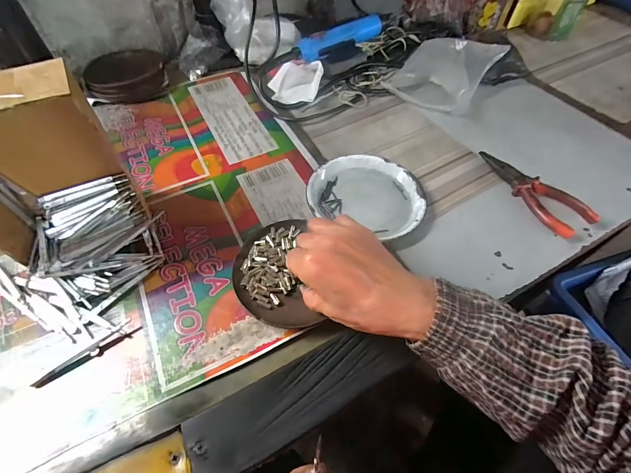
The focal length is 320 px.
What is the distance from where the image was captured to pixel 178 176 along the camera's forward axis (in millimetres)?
409

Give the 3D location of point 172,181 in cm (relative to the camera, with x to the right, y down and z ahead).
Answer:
(-17.8, -6.9, 40.4)

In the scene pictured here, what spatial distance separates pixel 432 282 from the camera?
234 mm

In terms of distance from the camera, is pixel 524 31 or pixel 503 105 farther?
pixel 524 31

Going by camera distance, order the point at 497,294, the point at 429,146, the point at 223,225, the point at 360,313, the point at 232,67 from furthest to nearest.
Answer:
the point at 232,67 > the point at 429,146 > the point at 223,225 > the point at 497,294 > the point at 360,313

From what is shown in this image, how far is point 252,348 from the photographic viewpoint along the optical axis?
0.922ft

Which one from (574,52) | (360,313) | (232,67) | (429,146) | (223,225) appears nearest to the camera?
(360,313)

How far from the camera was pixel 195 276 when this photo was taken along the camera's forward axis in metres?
0.326

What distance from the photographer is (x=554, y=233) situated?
0.362m

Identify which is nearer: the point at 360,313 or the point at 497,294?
the point at 360,313

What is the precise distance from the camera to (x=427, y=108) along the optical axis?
500 mm

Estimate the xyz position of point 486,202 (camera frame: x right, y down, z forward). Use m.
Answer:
(0.207, -0.042, 0.393)

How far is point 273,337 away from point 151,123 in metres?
0.375

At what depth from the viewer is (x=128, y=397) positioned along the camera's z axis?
0.257m

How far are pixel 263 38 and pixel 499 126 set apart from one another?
1.284ft

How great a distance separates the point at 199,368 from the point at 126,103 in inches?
17.15

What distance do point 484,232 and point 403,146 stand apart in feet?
0.532

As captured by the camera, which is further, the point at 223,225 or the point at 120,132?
the point at 120,132

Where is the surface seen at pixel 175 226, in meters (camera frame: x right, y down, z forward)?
(-0.157, -0.011, 0.363)

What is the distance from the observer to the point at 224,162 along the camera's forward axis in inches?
16.70

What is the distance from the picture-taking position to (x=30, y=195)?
0.325 m

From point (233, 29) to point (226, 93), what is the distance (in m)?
0.100

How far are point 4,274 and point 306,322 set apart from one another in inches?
11.90
